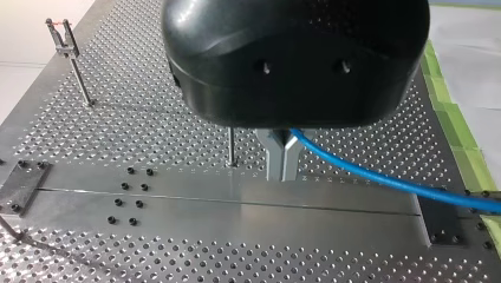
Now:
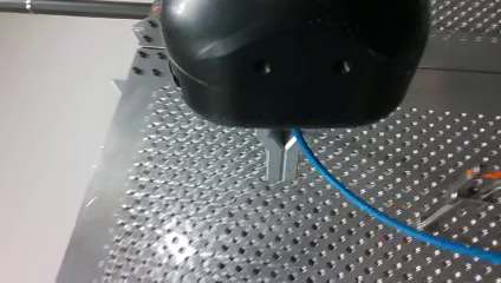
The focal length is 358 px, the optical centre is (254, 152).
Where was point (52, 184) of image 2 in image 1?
out of view
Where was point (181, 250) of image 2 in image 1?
out of view
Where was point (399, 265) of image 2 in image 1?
out of view
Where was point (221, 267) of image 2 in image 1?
out of view
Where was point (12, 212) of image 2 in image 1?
out of view
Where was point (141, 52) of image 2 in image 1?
out of view
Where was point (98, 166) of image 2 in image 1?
out of view
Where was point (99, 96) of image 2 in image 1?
out of view
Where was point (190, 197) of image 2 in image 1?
out of view
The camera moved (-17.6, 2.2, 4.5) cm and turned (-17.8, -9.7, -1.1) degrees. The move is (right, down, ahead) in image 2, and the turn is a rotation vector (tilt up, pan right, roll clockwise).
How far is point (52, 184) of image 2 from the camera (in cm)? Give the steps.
In image 1: out of view, so can't triangulate
Estimated depth ≈ 48.0 cm
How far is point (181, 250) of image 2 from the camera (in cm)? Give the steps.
In image 1: out of view, so can't triangulate
Estimated depth ≈ 42.2 cm
